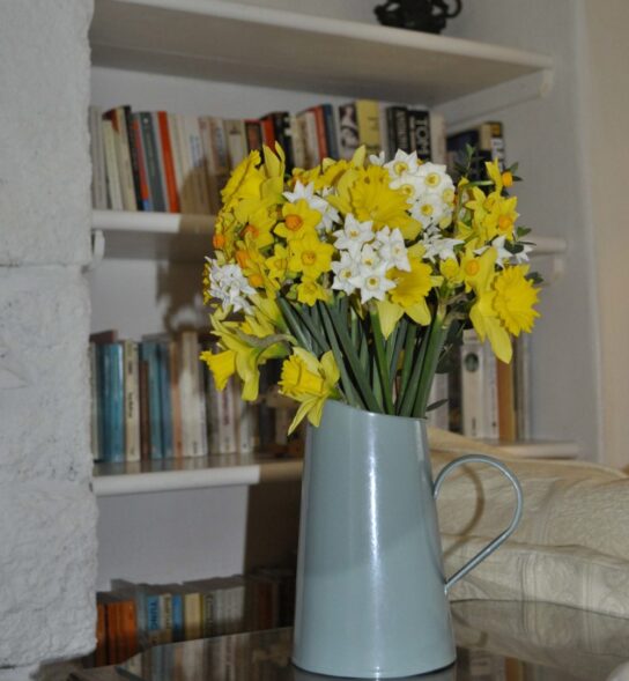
- the white shelf seen at (256, 468) size along longest axis: 0.71 metres
- width (the book seen at (132, 400)): 0.02 metres
- the book seen at (132, 400) actual length: 0.19 metres
- the book with red spine seen at (168, 163) len: 0.16 metres
- the row of book seen at (221, 145) distance from the white shelf seen at (256, 468): 0.54 metres
